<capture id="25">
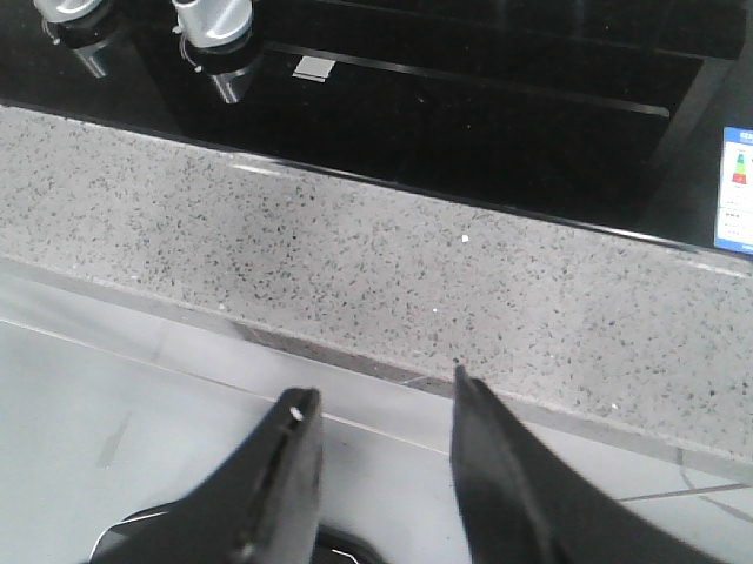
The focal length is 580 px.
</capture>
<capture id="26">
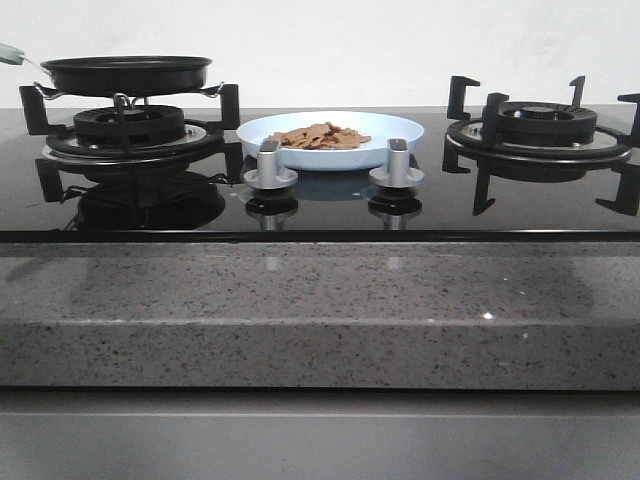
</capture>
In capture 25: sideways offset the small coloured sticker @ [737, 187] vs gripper right by 16.2 centimetres
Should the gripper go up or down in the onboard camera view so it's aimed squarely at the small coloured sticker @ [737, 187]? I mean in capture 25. up
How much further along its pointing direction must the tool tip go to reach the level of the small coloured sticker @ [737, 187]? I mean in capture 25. ~16.7 centimetres
